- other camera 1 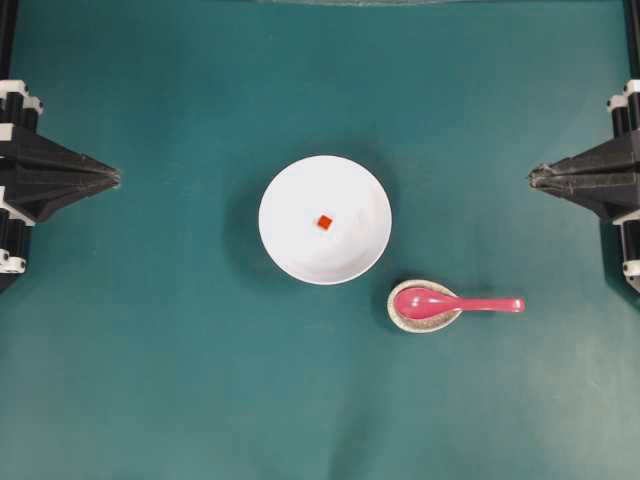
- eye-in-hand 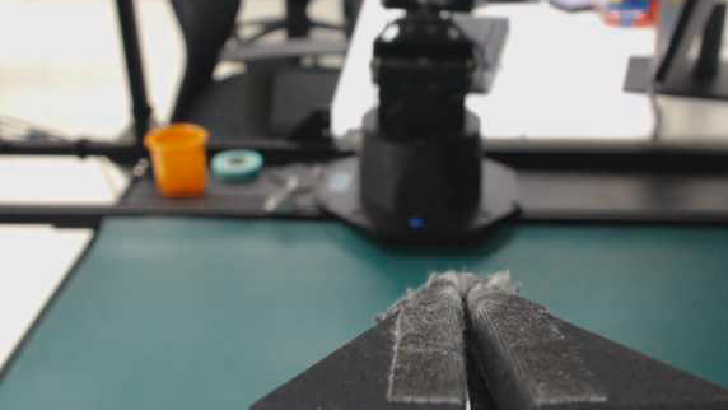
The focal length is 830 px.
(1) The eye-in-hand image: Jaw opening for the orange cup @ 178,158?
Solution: 58mm.
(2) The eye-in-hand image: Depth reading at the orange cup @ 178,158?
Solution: 859mm.
